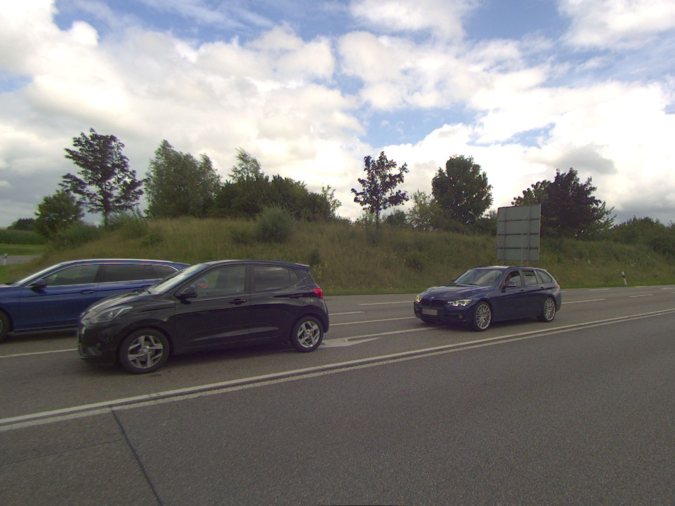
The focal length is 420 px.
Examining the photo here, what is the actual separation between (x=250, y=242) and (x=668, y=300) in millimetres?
21602

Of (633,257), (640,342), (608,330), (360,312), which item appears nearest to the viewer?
(640,342)

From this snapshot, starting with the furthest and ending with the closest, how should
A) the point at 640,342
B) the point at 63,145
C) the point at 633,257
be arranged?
the point at 633,257
the point at 63,145
the point at 640,342

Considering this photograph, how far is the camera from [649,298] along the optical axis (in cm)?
1637

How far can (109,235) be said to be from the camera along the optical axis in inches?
1126

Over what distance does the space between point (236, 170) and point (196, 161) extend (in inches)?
325

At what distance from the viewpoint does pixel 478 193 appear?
41643 millimetres

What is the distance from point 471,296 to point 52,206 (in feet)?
225

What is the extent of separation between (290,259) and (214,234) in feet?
18.5

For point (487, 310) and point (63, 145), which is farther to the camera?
point (63, 145)

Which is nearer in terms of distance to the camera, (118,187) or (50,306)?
(50,306)

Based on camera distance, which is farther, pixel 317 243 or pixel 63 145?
pixel 63 145

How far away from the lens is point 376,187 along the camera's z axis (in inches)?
1151

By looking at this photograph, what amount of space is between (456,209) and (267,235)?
22.7m

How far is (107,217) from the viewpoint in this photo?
33.4m

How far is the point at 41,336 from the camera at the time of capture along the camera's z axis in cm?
801

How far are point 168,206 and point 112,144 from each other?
9696 millimetres

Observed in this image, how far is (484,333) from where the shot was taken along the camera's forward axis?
27.5ft

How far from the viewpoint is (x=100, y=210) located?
115 ft

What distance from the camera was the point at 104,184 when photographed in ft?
115

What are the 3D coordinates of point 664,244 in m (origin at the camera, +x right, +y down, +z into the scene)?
(42.93, -1.11, 51.65)

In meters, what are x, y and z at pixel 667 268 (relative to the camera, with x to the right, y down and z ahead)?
(37.08, 1.66, 44.16)

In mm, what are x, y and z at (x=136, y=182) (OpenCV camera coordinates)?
(-16282, -5470, 35008)
